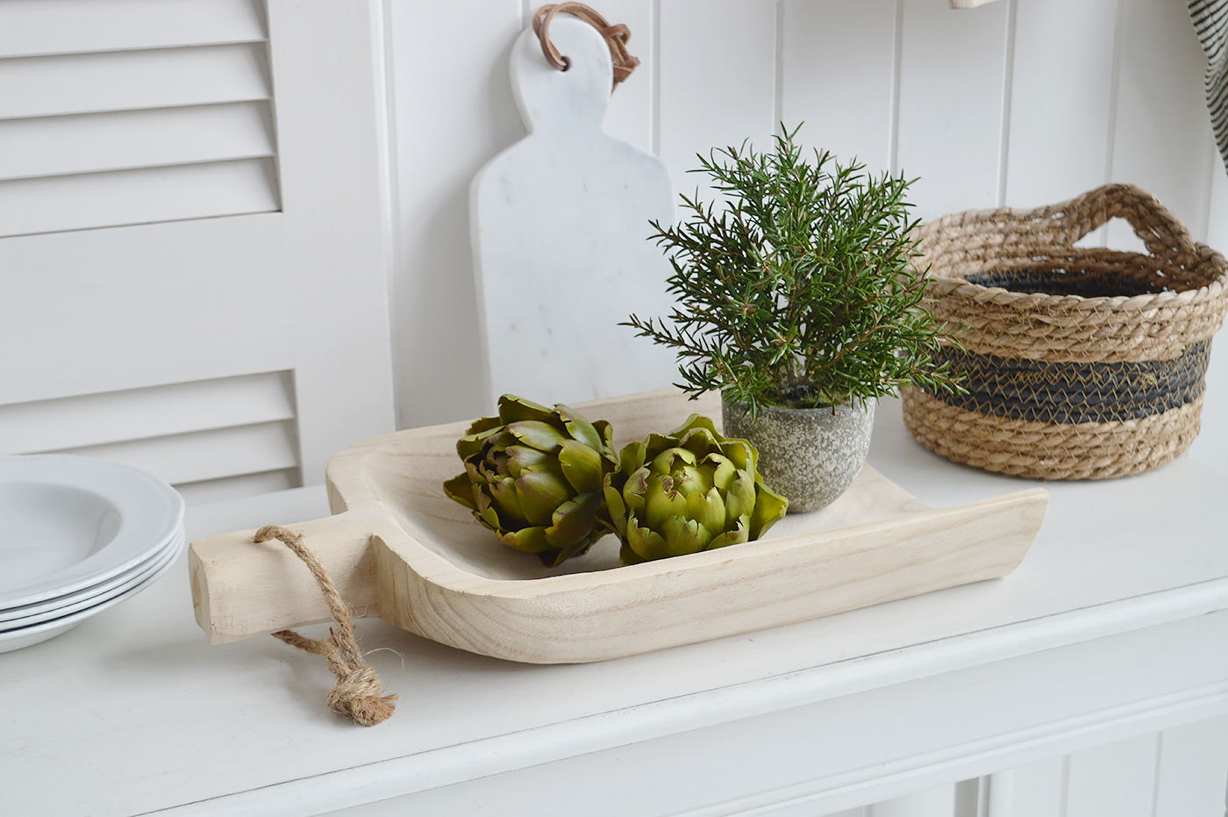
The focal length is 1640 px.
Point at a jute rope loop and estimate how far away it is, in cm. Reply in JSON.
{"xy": [338, 645], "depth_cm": 85.2}
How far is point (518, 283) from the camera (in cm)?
114.4
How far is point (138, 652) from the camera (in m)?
0.90
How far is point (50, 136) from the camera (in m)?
1.02
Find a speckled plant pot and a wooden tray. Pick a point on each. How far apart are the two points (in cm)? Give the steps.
Speckled plant pot: at (806, 448), depth: about 95.4 cm
Wooden tray: at (589, 592), depth: about 83.1 cm
Difference across the image: about 14.3 cm
Depth difference = 95.4 - 83.1 = 12.3 cm
Straight-line distance = sqrt(difference across the image^2 + depth difference^2) = sqrt(14.3^2 + 12.3^2) = 18.9 cm
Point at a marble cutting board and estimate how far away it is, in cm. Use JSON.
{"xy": [568, 236], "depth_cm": 115.2}
